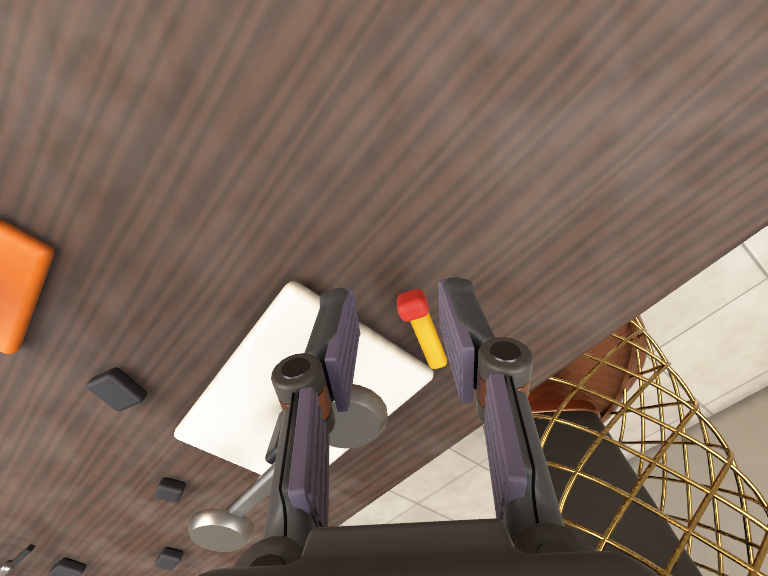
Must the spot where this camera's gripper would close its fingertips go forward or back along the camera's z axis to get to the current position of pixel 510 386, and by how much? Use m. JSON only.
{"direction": "back", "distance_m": 0.046}

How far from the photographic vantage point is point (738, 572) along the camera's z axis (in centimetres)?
108.7

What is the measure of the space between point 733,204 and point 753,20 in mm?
86

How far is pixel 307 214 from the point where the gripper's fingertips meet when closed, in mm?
94

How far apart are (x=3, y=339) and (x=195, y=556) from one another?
321 millimetres

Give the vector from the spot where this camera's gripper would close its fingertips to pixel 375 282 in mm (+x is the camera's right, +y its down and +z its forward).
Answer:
(-11, -19, 78)

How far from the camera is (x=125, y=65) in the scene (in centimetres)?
15.8

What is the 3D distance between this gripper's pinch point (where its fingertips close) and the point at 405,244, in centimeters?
7.8

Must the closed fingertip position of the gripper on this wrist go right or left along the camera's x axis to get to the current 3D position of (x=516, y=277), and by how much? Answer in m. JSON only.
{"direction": "right", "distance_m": 0.076}

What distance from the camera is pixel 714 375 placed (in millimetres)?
1249

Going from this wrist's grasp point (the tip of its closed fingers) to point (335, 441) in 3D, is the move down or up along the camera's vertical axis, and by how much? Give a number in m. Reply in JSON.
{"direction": "down", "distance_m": 0.065}

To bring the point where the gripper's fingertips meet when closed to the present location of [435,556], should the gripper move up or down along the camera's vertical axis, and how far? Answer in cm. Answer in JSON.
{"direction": "down", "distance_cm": 2.4}

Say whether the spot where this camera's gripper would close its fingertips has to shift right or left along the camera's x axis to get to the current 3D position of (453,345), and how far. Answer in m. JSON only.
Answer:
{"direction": "right", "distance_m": 0.018}

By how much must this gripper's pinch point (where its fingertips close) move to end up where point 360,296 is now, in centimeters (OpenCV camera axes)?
(-2.1, -1.0, 8.4)

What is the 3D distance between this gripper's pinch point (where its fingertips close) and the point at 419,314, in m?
0.046

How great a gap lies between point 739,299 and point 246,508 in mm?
1490

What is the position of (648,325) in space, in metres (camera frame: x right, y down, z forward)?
(0.873, 0.124, 1.139)

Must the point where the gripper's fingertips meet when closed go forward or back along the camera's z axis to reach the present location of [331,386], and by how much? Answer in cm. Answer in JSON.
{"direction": "back", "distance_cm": 2.4}

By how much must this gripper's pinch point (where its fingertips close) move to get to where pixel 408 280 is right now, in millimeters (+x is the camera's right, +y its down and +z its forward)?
(9, -20, 78)

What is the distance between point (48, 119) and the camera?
0.169m
